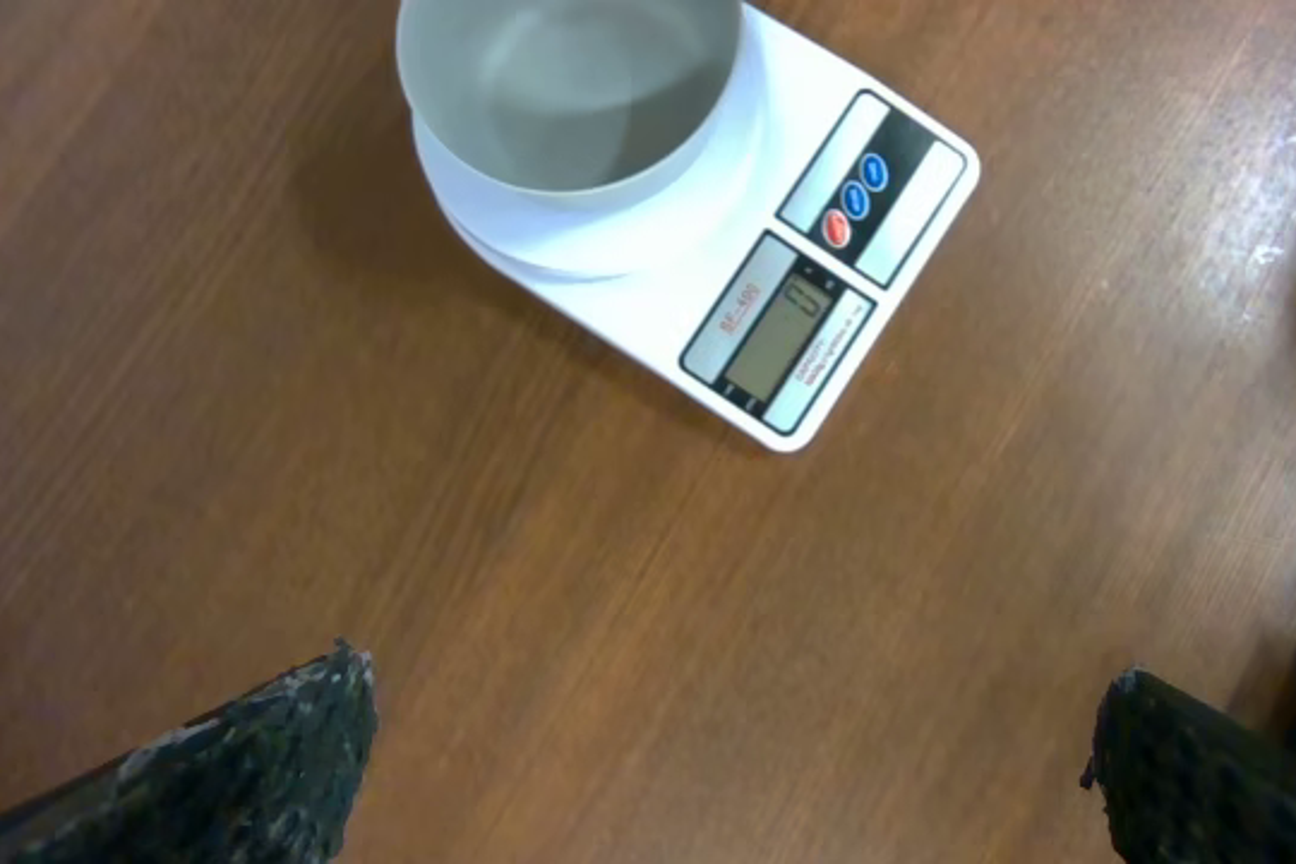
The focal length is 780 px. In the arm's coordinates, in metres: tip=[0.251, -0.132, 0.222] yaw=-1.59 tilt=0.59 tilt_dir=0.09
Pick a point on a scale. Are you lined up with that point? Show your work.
Scale: at (764, 260)
Where the gripper would land: (782, 586)
Error right in the picture ≈ -0.009 m
Error up in the picture ≈ 0.132 m
Picture right, in the arm's axes = (cos(yaw), sin(yaw)) = (cos(-1.59), sin(-1.59)) = (-0.019, -1.000)
Picture up, in the arm's axes = (-sin(yaw), cos(yaw)) = (1.000, -0.019)
Move = error right × picture right + error up × picture up = -0.009 × (-0.019, -1.000) + 0.132 × (1.000, -0.019) = (0.132, 0.006) m
Target = tip + move = (0.251, -0.132) + (0.132, 0.006) = (0.383, -0.126) m
Distance to move = √(0.132² + 0.006²) = 0.132 m
Lined up (within 0.02 m)? 0.132 ≥ 0.02, so no
